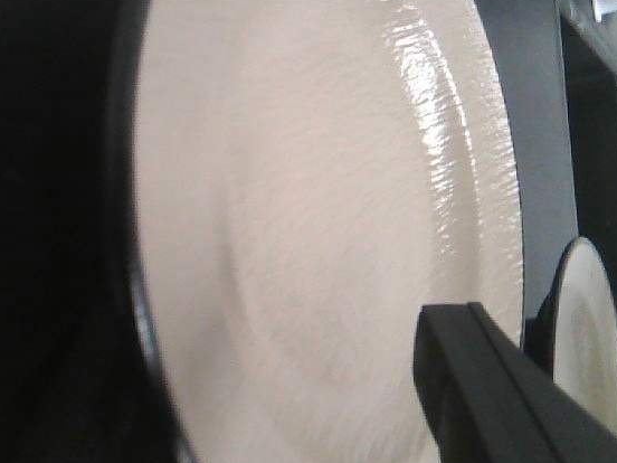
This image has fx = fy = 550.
Input: i need the depth for point <486, 379>
1: 5 cm
2: 14 cm
3: 8 cm
Output: 3
Input: I need to know if point <510, 183> is closer than 10 cm to the camera.
1: No
2: Yes
Output: 1
Input: From this vantage point, how far off is point <501, 225>?
1: 25 cm
2: 6 cm
3: 12 cm
4: 3 cm
Output: 1
Input: Which is more close to camera, point <490, 422> or point <72, 18>?
1: point <72, 18>
2: point <490, 422>
Output: 2
Input: Which sits further from the lens, point <427, 204> or point <75, 450>?
1: point <75, 450>
2: point <427, 204>
Output: 2
Input: If I drew a straight line from point <75, 450> to point <510, 183>, how long would it be?
1: 11 cm
2: 22 cm
3: 5 cm
Output: 2
